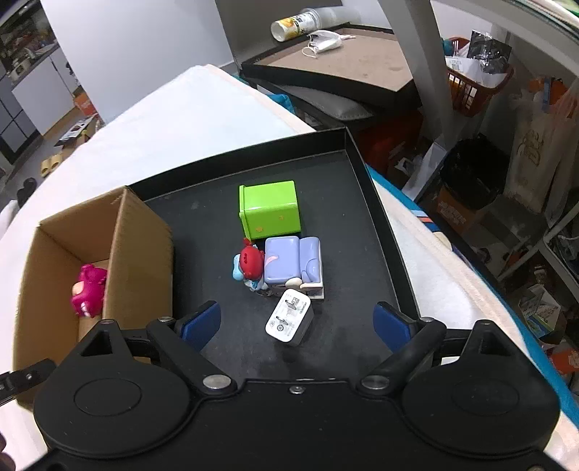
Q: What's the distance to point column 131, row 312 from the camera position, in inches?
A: About 6.2 in.
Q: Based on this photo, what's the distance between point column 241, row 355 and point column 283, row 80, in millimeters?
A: About 437 mm apart.
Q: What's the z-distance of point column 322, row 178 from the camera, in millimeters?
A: Its depth is about 272 mm.
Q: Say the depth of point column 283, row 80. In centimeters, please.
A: Roughly 42.0 cm from the viewpoint.
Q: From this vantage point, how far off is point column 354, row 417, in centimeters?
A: Estimated at 4.6 cm.
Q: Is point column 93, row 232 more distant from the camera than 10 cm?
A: Yes
